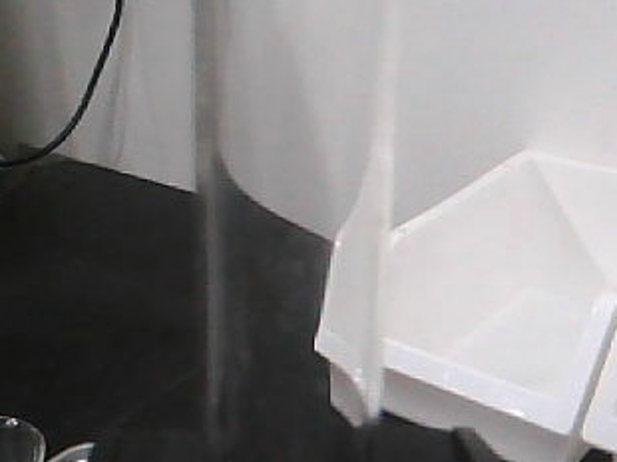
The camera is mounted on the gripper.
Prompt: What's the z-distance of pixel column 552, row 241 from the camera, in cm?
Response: ~74.3 centimetres

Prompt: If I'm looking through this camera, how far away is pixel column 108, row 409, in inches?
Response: ~27.3 inches

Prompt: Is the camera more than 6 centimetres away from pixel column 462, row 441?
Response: yes

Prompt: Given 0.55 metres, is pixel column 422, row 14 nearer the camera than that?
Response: no

